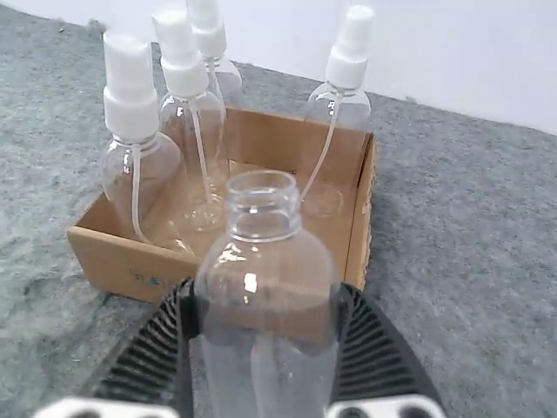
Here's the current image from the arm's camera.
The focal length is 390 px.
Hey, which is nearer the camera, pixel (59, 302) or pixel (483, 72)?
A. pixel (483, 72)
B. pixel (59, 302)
B
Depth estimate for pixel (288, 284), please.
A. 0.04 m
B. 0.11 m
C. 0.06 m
B
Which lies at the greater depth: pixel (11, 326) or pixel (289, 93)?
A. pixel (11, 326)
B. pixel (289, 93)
B
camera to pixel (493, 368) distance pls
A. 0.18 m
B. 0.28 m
B
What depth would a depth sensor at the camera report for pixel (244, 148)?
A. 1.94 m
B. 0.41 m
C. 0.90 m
B
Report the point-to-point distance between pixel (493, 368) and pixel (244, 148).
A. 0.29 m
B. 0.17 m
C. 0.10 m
A
